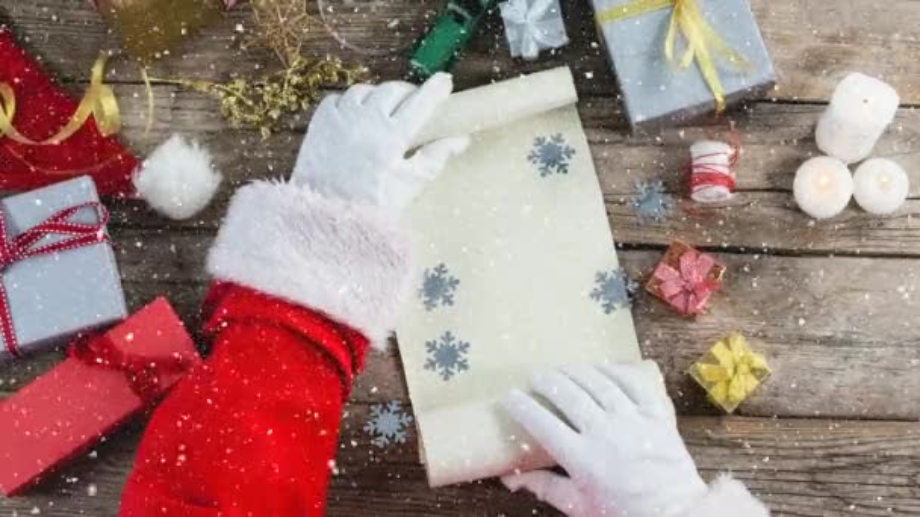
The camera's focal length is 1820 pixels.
Input: Does the white pillar candle @ (857, 118) fit in 0.12 m of space side to side?
Output: Yes.
Input: What does the dried flower sprig @ (274, 92) measure lengthwise, in m? A rough figure will do.
Output: Roughly 0.2 m.
Input: From the camera, how far is the white pom pom @ (177, 179), in m? A rough figure will do.
Output: Roughly 1.7 m.
Input: How far does the camera sit from the dried flower sprig @ (274, 92), in m? A rough figure will do.
Output: Roughly 1.7 m.
Input: Find the distance between the white pillar candle @ (857, 118) and the camera. (in m) A rough figure will do.
Output: Roughly 1.7 m.
